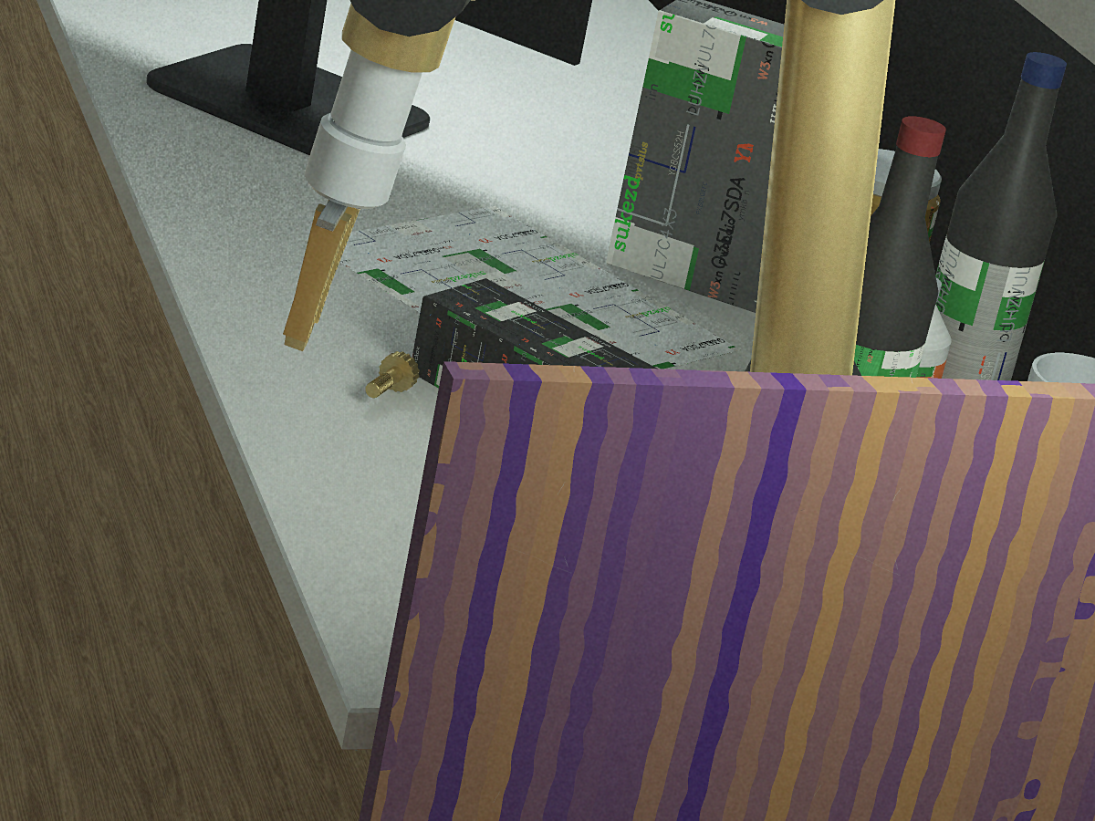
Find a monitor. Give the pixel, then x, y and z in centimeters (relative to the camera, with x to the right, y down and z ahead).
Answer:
(302, 92), at (-21.8, -28.3, 254.5)

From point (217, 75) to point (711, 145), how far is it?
1.709 ft

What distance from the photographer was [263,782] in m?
2.874

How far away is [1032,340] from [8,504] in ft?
4.014

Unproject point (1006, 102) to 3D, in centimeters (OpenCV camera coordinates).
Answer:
(45.0, -30.2, 280.4)

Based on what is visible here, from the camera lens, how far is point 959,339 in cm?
215.9

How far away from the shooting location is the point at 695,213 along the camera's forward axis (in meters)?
2.340

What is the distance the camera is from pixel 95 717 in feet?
9.592

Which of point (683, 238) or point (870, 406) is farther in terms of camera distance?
point (683, 238)

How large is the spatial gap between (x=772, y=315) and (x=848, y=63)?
0.177 m

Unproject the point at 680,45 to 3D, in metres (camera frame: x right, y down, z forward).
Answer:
(0.107, -0.293, 2.295)

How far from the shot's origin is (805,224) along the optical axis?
1.795 metres

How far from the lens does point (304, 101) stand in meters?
2.554

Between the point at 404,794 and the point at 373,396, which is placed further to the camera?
the point at 373,396

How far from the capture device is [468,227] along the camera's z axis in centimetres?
240.2

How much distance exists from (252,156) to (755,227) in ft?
1.472

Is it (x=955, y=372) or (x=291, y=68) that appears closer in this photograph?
(x=955, y=372)

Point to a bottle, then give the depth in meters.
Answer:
[1001,234], 2.118 meters

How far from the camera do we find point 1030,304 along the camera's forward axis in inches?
85.17
